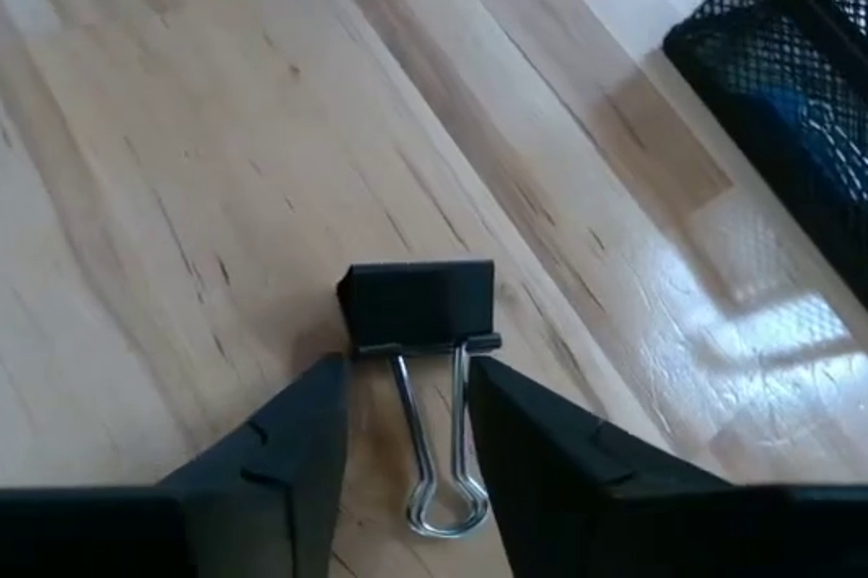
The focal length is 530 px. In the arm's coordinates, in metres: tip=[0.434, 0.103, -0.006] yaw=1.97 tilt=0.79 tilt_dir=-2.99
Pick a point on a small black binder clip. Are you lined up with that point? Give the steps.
Small black binder clip: at (422, 310)
Going straight down, the gripper lands at: (416, 374)
Error right in the image ≈ -0.002 m
Error up in the image ≈ 0.011 m
Image right, in the arm's axes = (cos(yaw), sin(yaw)) = (cos(1.97), sin(1.97)) = (-0.389, 0.921)
Image up, in the arm's axes = (-sin(yaw), cos(yaw)) = (-0.921, -0.389)
Move = error right × image right + error up × image up = -0.002 × (-0.389, 0.921) + 0.011 × (-0.921, -0.389) = (-0.009, -0.006) m
Goal = tip + move = (0.434, 0.103) + (-0.009, -0.006) = (0.425, 0.097) m
Length of the move = √((-0.009)² + (-0.006)²) = 0.011 m
Lined up (within 0.02 m)? 0.011 < 0.02, so yes
